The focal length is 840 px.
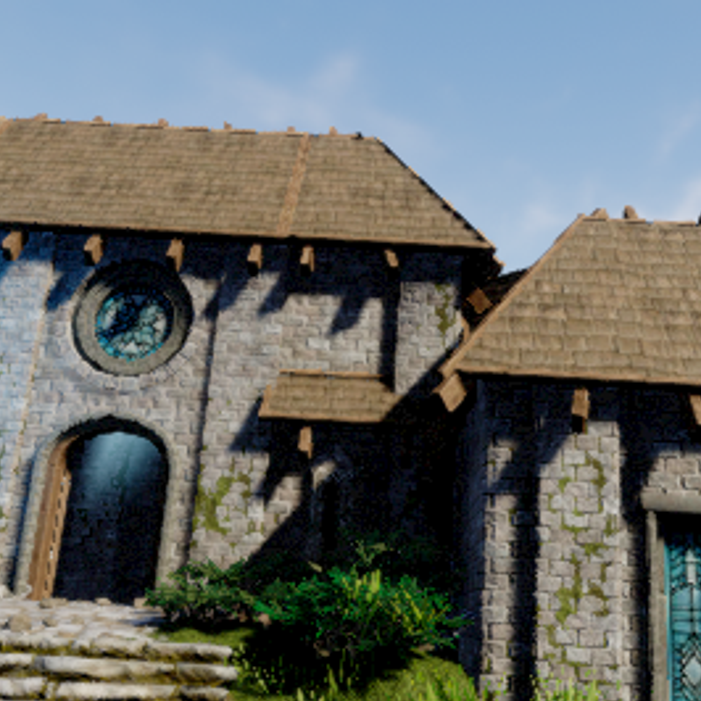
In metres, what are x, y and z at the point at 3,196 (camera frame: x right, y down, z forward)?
(-5.87, -2.59, 14.77)

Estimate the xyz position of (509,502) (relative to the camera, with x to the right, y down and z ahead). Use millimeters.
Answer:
(1928, 1832, 9939)

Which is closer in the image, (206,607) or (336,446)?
(206,607)

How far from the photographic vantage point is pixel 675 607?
379 inches

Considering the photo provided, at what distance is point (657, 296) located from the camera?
442 inches

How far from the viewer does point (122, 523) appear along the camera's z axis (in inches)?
728

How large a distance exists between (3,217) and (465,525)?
8998mm

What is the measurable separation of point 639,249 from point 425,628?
6.46 meters

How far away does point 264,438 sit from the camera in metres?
13.2

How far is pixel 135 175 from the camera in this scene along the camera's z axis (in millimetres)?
15445

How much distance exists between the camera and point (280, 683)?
899 cm

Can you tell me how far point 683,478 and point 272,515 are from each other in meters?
6.11

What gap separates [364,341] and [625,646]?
6359 mm

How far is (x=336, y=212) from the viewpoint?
1454cm

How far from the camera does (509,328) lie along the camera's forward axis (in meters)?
10.6

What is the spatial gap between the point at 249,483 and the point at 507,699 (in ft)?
17.4

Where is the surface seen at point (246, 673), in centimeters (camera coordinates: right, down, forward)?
(-111, 354, 910)

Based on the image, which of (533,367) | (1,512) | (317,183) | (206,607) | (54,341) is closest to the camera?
(533,367)

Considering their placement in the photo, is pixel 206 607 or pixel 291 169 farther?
pixel 291 169

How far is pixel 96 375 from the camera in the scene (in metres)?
13.7

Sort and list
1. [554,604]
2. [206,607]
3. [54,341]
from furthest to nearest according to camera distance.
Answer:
[54,341]
[206,607]
[554,604]

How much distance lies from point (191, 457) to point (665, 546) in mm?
7120

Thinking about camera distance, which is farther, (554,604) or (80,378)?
(80,378)
